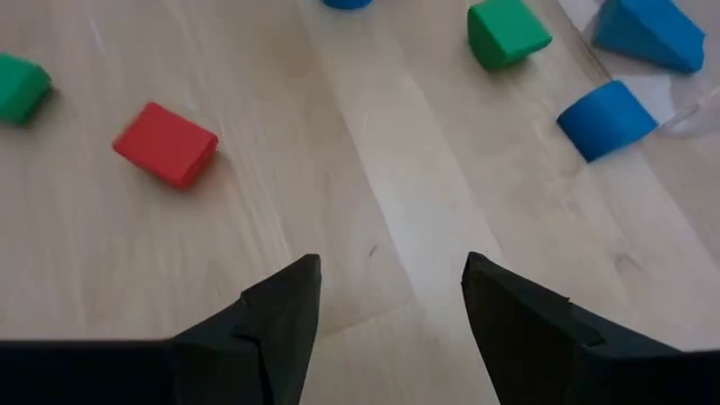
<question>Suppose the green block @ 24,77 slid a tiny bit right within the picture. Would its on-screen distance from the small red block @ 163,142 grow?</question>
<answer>No.</answer>
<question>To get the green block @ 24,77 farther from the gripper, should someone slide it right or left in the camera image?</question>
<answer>Left.</answer>
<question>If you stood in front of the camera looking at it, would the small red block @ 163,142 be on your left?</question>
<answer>No.</answer>
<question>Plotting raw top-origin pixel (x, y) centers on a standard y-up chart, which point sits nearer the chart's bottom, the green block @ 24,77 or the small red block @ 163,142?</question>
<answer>The green block.</answer>
